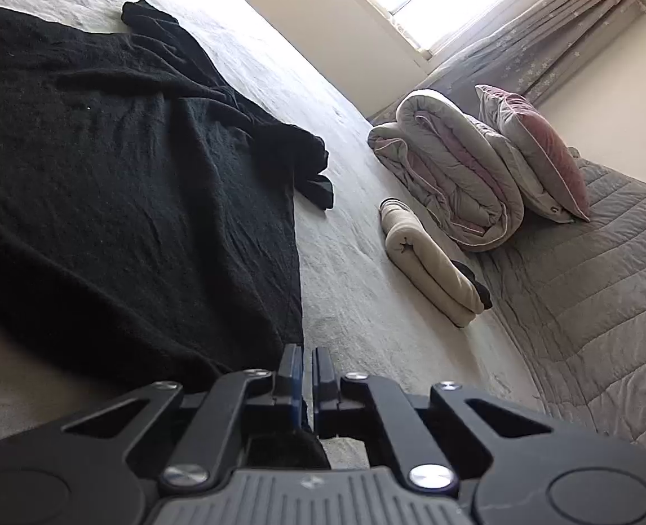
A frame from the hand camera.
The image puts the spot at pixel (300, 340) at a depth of 250 millimetres.
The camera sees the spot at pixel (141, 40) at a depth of 325 millimetres.
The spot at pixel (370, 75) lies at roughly 2455 millimetres from the camera.
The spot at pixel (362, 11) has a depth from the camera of 2294 millimetres.
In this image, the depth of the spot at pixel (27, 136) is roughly 169 millimetres.
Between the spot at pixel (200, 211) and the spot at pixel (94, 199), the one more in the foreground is the spot at pixel (94, 199).
